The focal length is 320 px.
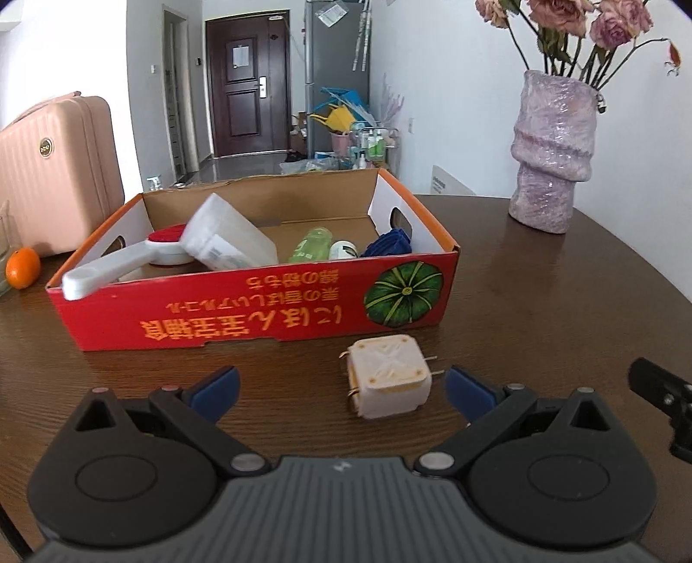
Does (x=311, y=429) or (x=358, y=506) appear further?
(x=311, y=429)

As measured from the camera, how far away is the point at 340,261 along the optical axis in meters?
0.203

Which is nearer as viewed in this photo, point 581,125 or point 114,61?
point 581,125

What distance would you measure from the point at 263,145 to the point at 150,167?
2110 mm

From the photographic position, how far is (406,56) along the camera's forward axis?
1486 mm

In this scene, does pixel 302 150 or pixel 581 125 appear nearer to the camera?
pixel 581 125

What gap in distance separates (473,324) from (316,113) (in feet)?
8.703

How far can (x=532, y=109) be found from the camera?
1.143 feet

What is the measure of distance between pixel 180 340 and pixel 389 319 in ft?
0.529

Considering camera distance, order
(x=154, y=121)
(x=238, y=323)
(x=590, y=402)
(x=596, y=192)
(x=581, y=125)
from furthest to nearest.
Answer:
(x=154, y=121) → (x=596, y=192) → (x=581, y=125) → (x=238, y=323) → (x=590, y=402)

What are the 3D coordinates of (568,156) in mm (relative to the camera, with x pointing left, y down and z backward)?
(-311, -183, -340)

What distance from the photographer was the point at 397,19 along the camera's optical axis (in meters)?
1.471

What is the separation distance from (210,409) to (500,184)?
1.022 metres

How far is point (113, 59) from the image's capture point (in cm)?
152.8

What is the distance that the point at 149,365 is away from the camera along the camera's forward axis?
21.4 cm

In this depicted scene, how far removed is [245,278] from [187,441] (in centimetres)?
14.1

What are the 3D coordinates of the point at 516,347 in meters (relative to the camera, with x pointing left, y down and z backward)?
(-0.140, 0.047, -0.234)

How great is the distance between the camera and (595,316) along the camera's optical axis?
260 millimetres

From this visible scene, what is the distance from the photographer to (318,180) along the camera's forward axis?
390mm

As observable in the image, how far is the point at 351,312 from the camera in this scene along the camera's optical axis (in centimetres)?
23.1

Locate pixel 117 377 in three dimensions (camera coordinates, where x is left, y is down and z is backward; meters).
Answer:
(0.177, 0.069, -0.201)

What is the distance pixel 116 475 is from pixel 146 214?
414mm

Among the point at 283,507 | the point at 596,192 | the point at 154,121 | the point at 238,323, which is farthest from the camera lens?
the point at 154,121
